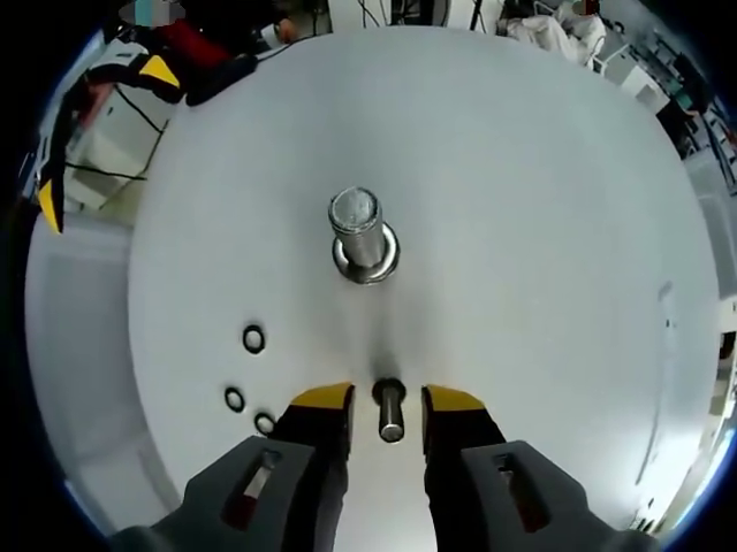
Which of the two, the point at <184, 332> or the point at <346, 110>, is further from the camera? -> The point at <346, 110>
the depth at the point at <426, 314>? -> Roughly 5.6 inches
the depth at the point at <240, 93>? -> Roughly 7.5 inches
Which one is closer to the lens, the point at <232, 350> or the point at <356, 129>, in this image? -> The point at <232, 350>
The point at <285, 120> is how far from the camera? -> Roughly 6.8 inches
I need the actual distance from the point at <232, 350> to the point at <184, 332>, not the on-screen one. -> Roughly 2.1 inches
